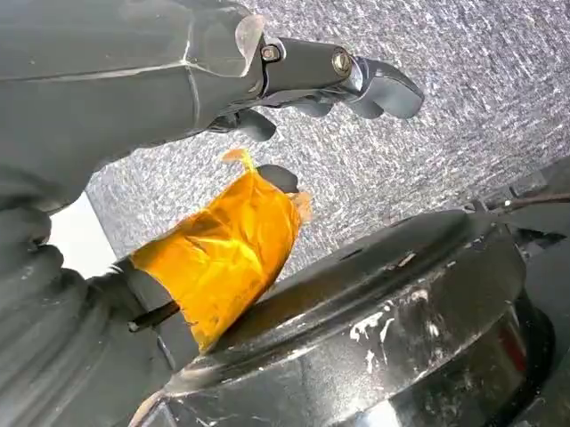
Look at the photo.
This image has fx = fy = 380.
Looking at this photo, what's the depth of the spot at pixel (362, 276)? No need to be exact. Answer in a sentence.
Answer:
The z-distance from the camera to the spot at pixel (362, 276) is 10 cm.
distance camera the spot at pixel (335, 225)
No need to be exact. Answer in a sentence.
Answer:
The spot at pixel (335, 225) lies at roughly 106 cm from the camera.
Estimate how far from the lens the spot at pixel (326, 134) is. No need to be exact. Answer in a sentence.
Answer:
From the viewpoint of this photo, the spot at pixel (326, 134) is 102 cm away.
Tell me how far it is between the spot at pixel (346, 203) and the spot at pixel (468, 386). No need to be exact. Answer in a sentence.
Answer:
The segment joining the spot at pixel (346, 203) and the spot at pixel (468, 386) has a length of 95 cm.
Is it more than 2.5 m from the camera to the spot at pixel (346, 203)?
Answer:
No
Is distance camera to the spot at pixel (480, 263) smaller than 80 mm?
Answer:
No
